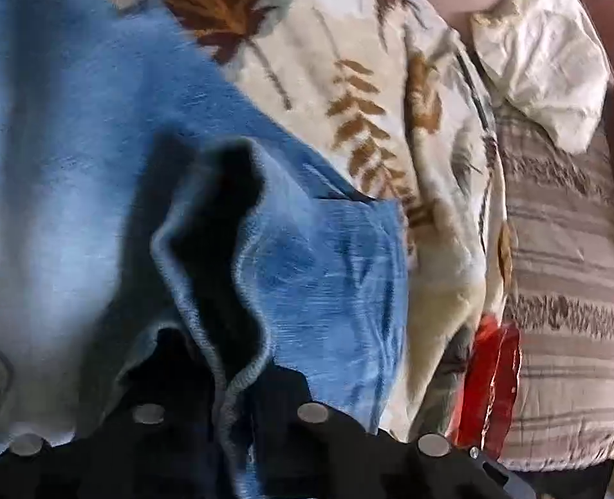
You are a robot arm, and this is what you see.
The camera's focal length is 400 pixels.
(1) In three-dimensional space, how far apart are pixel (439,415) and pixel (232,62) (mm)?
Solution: 288
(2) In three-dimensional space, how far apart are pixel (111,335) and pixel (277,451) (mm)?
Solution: 51
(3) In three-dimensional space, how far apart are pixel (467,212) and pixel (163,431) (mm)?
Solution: 311
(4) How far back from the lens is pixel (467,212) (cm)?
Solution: 32.3
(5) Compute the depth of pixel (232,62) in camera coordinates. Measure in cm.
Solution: 16.8
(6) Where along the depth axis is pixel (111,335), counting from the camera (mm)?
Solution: 90
